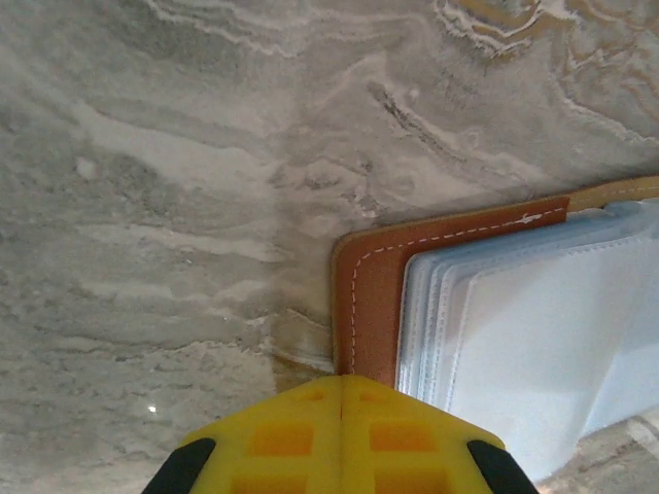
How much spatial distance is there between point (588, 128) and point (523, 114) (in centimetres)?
2.1

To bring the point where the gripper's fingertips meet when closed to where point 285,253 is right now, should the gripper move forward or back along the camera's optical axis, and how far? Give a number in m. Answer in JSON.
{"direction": "back", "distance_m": 0.018}

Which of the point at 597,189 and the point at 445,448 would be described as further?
the point at 597,189

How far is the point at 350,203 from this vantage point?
76 millimetres

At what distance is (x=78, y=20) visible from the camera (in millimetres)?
49

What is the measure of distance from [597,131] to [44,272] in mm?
114

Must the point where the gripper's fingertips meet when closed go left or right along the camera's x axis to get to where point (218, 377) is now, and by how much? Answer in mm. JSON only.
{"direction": "left", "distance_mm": 25}

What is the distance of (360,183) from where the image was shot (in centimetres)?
7.5

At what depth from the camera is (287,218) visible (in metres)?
0.07

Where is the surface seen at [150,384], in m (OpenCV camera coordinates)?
(-0.035, 0.026, 0.076)

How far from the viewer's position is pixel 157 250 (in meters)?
0.07

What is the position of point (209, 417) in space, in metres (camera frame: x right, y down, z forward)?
(-0.027, 0.036, 0.086)

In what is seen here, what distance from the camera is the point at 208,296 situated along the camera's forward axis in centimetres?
7.3

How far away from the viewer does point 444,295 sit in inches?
3.29

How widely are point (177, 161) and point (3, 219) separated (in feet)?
0.08

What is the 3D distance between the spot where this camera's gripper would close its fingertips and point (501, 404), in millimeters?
46

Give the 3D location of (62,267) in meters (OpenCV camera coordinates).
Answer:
(-0.041, 0.003, 0.061)

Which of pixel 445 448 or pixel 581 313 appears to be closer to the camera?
pixel 445 448

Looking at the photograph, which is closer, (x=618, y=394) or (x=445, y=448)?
(x=445, y=448)

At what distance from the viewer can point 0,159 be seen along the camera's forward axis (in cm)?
5.2

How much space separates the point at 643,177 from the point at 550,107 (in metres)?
0.04

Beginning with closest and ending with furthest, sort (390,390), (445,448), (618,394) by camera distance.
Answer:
(445,448) < (390,390) < (618,394)

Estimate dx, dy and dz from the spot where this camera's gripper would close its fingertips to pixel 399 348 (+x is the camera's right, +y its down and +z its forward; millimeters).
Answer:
(14, -12, 1)

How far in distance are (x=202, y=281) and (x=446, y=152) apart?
52 millimetres

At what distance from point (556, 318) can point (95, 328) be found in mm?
99

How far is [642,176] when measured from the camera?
0.351 ft

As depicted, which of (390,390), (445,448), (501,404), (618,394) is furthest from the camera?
(618,394)
